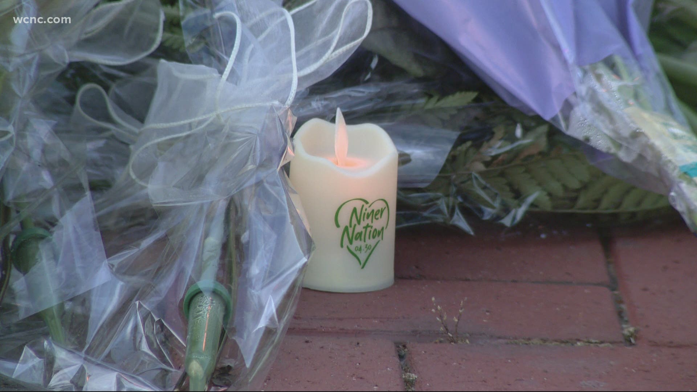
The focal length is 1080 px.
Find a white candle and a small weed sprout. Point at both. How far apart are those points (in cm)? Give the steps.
White candle: at (347, 204), depth ≈ 51.6 cm
Small weed sprout: at (444, 322), depth ≈ 48.7 cm
Difference across the image ≈ 6.9 cm
Depth difference = 51.6 - 48.7 = 2.9 cm
Total distance = √(difference across the image² + depth difference²) = √(6.9² + 2.9²) = 7.5 cm
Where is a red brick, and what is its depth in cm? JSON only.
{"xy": [477, 312], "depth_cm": 50.4}
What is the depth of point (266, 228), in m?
0.474
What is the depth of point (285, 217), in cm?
47.5
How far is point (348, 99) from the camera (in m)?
0.565
